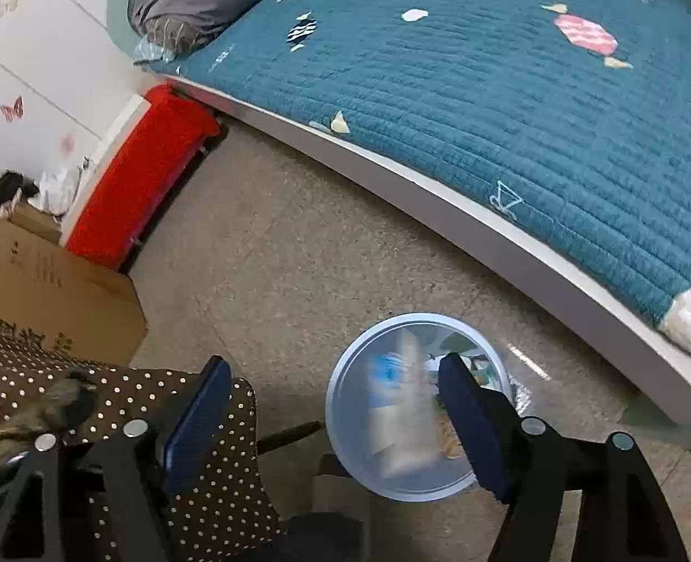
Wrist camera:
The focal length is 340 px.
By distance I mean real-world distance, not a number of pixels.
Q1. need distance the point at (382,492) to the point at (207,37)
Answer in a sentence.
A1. The Euclidean distance from the point at (382,492) to the point at (207,37) measures 112.6 centimeters.

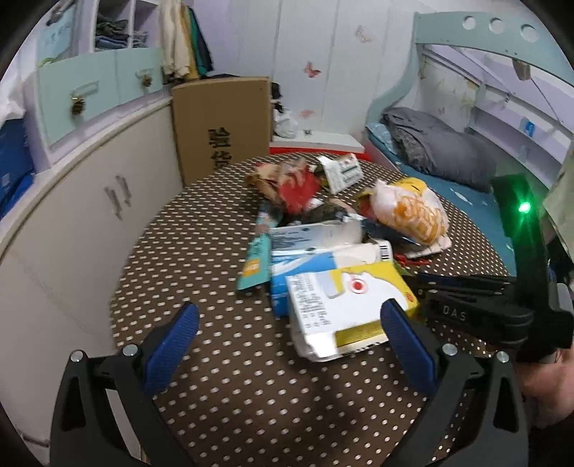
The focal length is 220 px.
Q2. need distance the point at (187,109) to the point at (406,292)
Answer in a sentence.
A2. The Euclidean distance from the point at (187,109) to the point at (406,292) measures 104.1 centimeters.

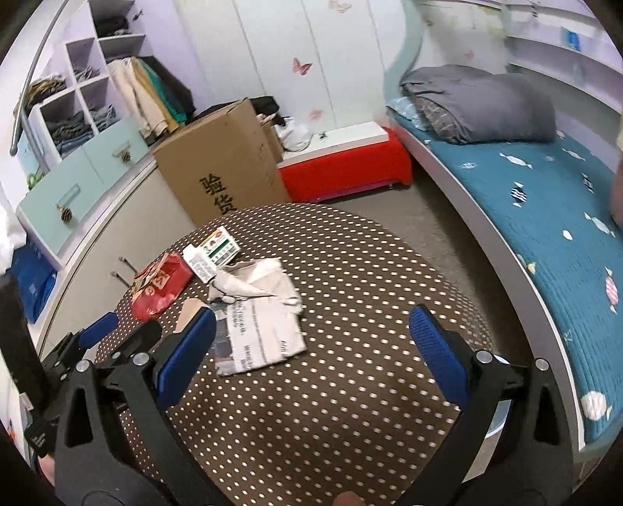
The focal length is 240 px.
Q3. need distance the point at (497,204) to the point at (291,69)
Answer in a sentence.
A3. The Euclidean distance from the point at (497,204) to the point at (291,69) measures 137.3 centimeters.

